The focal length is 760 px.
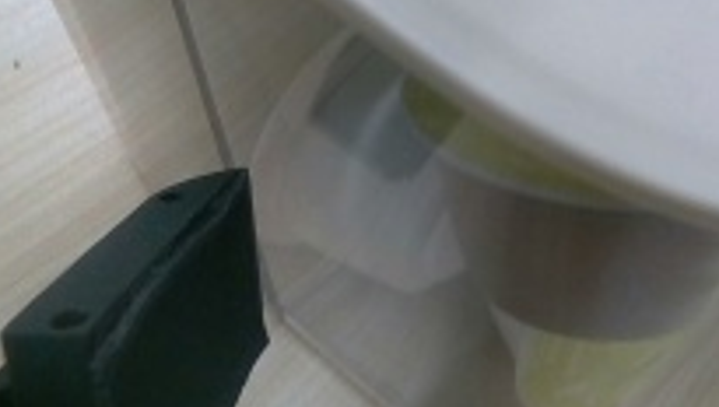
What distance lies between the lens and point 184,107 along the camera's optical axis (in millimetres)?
124

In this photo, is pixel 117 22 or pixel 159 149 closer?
pixel 117 22

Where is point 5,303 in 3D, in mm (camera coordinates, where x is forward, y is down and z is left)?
(181, 22, 76)

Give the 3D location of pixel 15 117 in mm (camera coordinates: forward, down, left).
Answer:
(210, -23, 87)

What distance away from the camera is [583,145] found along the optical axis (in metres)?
0.064

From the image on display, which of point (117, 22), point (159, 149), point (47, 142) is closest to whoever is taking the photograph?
point (117, 22)

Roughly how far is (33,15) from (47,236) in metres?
0.077

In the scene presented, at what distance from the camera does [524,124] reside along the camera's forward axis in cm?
6.4

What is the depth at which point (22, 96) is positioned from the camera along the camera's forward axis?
0.214 metres

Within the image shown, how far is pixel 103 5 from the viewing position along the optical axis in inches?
4.84

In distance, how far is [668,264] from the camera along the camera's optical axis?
0.085 metres

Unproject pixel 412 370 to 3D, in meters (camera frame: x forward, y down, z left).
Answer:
(0.164, 0.035, -0.012)

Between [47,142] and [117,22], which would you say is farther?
[47,142]

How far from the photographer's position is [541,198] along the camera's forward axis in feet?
0.260

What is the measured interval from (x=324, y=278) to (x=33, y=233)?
0.080m

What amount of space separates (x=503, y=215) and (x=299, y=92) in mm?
39

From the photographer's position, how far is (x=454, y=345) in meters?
0.166

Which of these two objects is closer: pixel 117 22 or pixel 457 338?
pixel 117 22

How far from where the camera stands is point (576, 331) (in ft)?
0.325

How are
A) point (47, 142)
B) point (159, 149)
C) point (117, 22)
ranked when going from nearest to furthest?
point (117, 22) → point (159, 149) → point (47, 142)

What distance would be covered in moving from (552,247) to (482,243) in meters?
0.012

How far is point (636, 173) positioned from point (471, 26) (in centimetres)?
2.0
